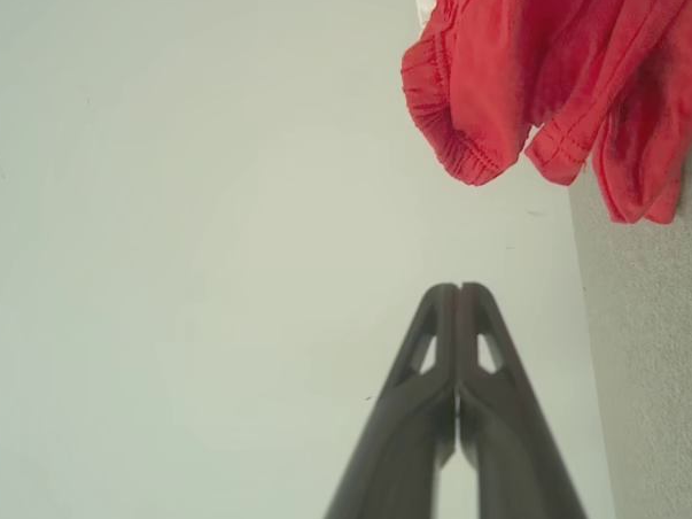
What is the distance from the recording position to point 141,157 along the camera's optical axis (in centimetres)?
57.5

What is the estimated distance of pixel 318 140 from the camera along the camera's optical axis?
21.51 inches

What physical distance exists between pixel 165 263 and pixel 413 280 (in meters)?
0.250

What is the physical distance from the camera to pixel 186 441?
72.9cm

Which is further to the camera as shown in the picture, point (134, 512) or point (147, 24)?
point (134, 512)

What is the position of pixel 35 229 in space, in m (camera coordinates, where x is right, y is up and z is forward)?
(-0.295, 0.030, 0.621)

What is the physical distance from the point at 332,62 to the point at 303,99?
4.3 centimetres

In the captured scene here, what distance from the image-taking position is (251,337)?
2.145ft

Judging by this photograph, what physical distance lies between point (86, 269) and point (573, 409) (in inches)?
22.20

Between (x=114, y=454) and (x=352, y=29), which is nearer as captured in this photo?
(x=352, y=29)

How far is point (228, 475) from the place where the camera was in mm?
751

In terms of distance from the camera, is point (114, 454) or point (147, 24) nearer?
point (147, 24)

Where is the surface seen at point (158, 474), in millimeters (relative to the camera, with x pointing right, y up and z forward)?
(-220, -261, 758)

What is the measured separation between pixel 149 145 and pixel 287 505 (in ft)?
1.570

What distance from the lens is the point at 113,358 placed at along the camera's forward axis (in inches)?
26.93

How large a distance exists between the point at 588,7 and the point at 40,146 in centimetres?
53.7

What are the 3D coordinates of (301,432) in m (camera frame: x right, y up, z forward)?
(-0.049, -0.206, 0.710)

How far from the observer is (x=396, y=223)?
1.893 ft

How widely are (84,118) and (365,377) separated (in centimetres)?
37.9

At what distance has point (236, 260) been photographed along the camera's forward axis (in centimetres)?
61.3

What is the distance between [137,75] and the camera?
1.773ft
